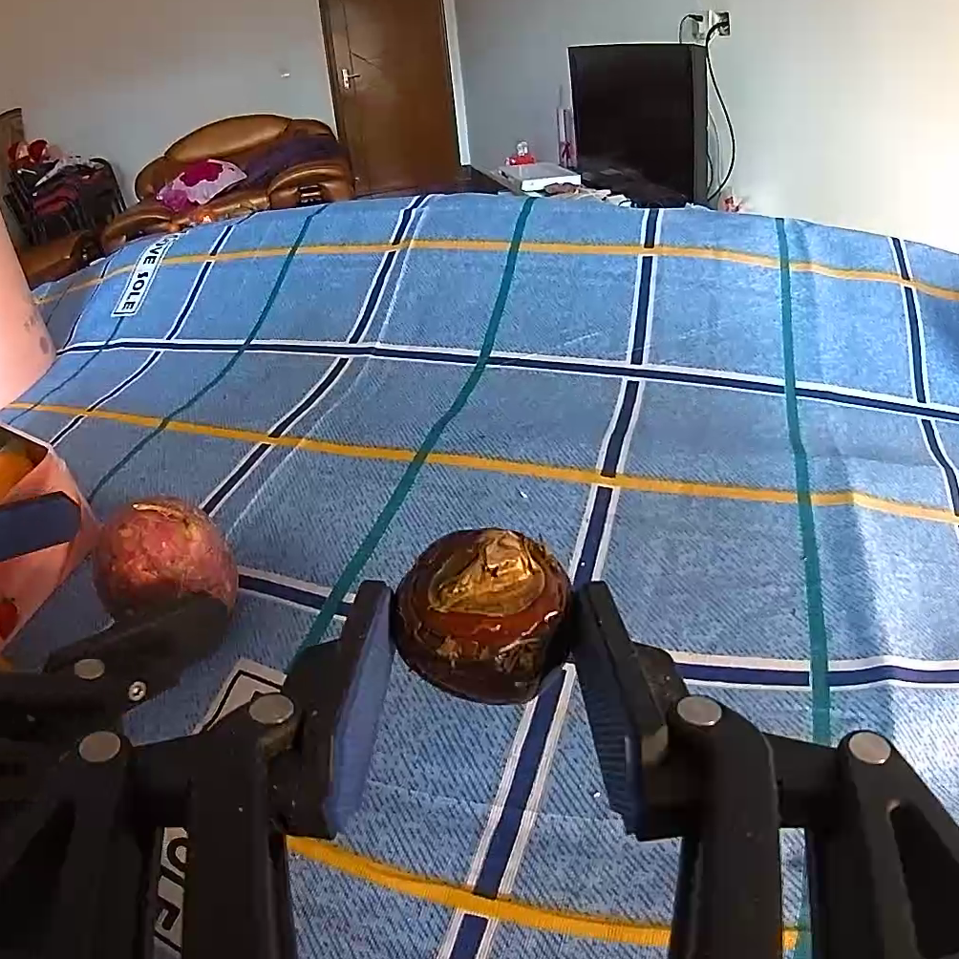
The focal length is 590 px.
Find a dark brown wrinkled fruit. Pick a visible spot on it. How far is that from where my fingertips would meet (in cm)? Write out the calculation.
Where the fingertips would meet: at (483, 607), depth ≈ 12.9 cm
Dark brown wrinkled fruit: at (479, 613), depth ≈ 10.7 cm
Ahead = object depth − fingertip depth = 10.7 − 12.9 = -2.2 cm
Right of the fingertips ≈ -0.1 cm
Down from the fingertips ≈ -0.5 cm
Total distance = √(ahead² + right² + down²) = √((-2.2)² + (-0.1)² + (-0.5)²) = 2.3 cm
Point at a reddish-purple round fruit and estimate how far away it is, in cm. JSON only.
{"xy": [161, 548], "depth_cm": 15.6}
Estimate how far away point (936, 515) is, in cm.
18.2
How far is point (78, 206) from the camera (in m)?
2.884
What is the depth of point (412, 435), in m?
0.259
